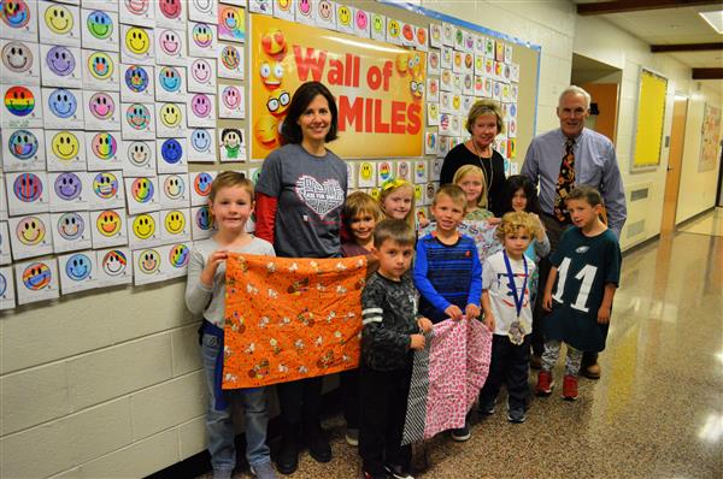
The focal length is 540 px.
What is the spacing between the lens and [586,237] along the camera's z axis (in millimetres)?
2912

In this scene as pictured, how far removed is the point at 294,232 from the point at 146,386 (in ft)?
2.73

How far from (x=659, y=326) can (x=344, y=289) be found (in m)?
3.31

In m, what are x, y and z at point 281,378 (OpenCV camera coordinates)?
(-0.32, 0.56, 2.14)

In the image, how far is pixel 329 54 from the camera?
2582mm

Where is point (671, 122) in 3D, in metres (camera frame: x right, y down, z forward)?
(5.00, -1.89, 8.63)

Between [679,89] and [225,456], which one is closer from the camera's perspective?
[225,456]

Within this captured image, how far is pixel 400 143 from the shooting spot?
3086mm

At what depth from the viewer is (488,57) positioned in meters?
3.71

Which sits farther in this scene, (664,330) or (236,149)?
(664,330)

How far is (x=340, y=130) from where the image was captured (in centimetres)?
270

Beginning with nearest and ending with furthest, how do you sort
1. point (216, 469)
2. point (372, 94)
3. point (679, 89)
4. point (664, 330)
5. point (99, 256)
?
point (99, 256) → point (216, 469) → point (372, 94) → point (664, 330) → point (679, 89)

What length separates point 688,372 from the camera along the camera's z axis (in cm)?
349

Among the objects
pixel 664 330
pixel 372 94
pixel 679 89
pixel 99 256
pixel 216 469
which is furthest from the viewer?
pixel 679 89

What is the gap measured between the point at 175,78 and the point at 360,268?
40.4 inches

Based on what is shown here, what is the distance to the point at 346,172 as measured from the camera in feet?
8.13

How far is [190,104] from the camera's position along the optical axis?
2.05m

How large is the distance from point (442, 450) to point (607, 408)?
110cm

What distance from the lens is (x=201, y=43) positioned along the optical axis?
205 cm

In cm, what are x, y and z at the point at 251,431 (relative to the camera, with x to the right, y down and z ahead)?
(-46, 80, 222)

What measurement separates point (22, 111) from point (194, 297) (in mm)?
833

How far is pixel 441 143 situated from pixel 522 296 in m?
1.22

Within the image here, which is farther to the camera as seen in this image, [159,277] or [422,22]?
[422,22]
